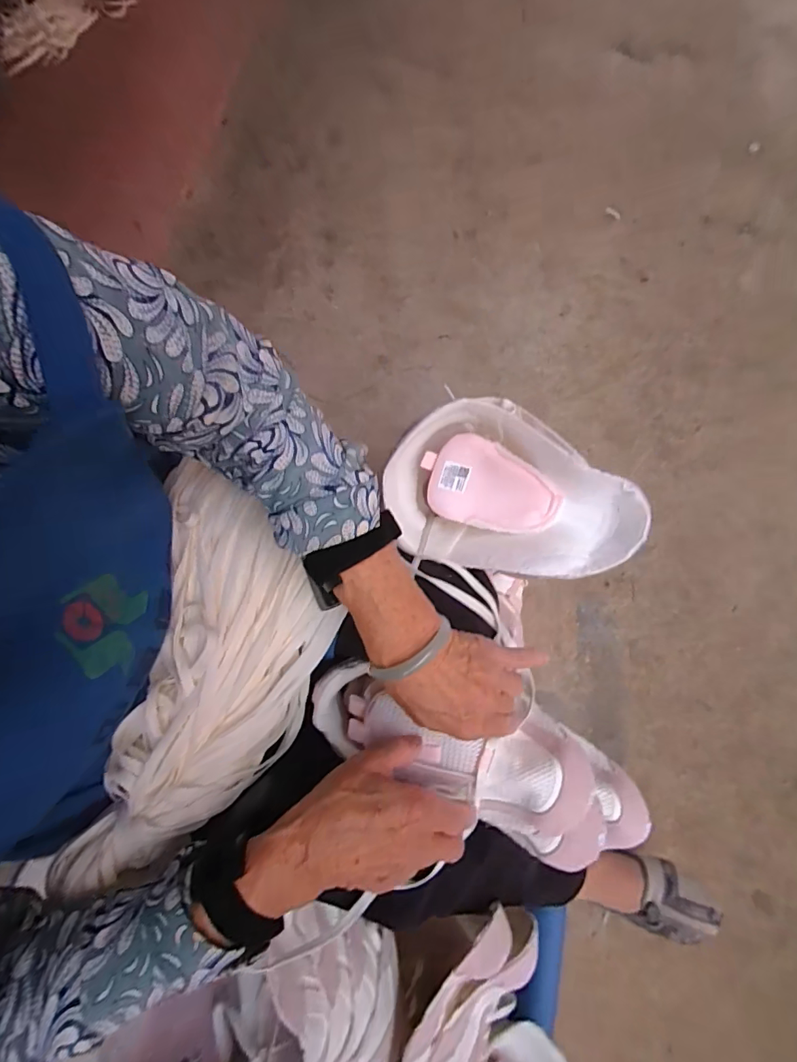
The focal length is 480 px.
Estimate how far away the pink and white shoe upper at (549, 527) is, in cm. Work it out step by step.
Opposite edges: (384, 468), (651, 523)
True size ~ 24.4 cm
Apparent size = sqrt((651 - 384)**2 + (523 - 468)**2) = 273 px
Distance = focal length * true size / apparent size = 480 * 24.4 / 273 = 42.9 cm
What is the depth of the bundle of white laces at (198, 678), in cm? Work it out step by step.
Opposite edges: (193, 460), (60, 897)
True size ~ 36.0 cm
Apparent size = sqrt((193 - 60)**2 + (897 - 460)**2) = 457 px
Distance = focal length * true size / apparent size = 480 * 36.0 / 457 = 37.8 cm
